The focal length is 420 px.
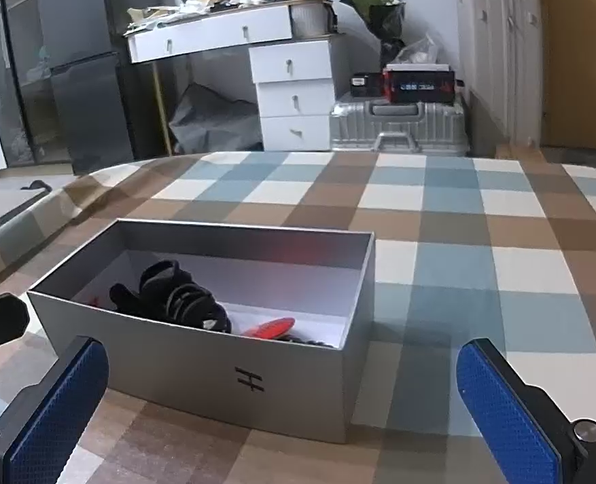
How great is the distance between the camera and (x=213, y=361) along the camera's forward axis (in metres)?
0.18

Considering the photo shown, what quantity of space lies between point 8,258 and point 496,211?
1.648ft

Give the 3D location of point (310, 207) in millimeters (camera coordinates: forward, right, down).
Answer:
(429, 13, -35)

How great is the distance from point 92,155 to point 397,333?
87.90 inches

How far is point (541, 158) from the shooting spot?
1.24 meters

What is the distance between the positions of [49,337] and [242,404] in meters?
0.13

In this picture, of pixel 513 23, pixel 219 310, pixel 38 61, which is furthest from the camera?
pixel 38 61

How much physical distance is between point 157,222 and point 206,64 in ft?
7.00

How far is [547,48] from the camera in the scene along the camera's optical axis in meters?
1.59

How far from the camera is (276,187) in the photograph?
0.49 meters

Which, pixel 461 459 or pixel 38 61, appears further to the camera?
pixel 38 61

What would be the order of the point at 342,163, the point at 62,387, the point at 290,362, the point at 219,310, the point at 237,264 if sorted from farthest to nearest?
1. the point at 342,163
2. the point at 237,264
3. the point at 219,310
4. the point at 290,362
5. the point at 62,387

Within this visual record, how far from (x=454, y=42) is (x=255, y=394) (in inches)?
77.17

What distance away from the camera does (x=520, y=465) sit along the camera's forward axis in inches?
2.77

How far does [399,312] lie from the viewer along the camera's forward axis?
10.60 inches

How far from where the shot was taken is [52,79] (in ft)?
6.15

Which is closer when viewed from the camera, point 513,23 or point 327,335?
point 327,335

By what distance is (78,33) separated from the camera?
5.594ft

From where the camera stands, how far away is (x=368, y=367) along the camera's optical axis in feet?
0.75

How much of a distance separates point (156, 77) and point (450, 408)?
2.02m

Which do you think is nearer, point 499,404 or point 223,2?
point 499,404

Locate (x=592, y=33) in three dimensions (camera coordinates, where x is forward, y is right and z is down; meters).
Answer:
(1.471, 1.444, -0.981)

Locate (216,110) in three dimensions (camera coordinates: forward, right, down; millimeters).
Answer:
(2072, -423, -683)
